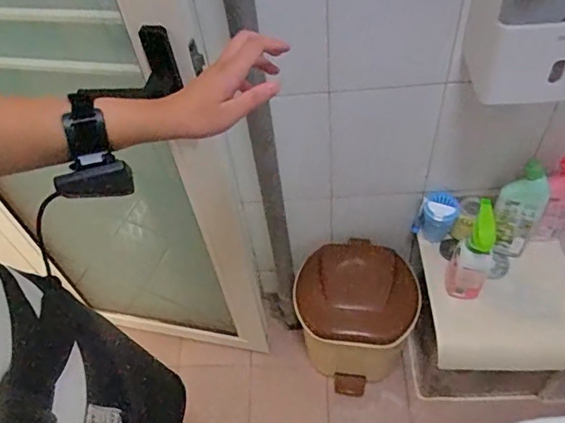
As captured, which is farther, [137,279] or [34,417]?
[137,279]

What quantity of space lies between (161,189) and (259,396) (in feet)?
2.409

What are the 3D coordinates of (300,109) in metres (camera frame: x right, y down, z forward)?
(0.034, -0.195, 0.994)

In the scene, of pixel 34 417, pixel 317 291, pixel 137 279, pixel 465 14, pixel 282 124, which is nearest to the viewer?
pixel 34 417

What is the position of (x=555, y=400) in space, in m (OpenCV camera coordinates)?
(0.633, 0.439, 1.239)

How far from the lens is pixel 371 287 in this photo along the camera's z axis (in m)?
1.176

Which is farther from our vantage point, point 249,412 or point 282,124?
point 249,412

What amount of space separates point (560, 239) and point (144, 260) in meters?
1.129

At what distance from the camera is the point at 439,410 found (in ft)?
4.155

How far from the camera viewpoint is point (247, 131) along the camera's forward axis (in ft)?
2.728

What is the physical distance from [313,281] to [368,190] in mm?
240

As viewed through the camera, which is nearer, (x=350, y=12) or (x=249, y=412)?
(x=350, y=12)

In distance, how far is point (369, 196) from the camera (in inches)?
46.46

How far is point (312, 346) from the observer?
134.7cm

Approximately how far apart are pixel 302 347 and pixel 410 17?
2.845 feet

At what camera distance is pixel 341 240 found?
122.5 centimetres

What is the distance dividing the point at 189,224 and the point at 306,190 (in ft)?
2.064

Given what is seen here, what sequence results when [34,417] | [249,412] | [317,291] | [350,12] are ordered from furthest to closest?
[249,412], [317,291], [350,12], [34,417]

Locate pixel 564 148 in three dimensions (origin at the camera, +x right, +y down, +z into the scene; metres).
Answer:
(0.521, -0.118, 0.989)

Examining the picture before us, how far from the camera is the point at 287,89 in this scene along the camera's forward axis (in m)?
0.960

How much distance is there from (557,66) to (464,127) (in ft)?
0.860

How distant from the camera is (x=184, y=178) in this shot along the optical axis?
32.50 inches

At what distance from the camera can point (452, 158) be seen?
42.14 inches
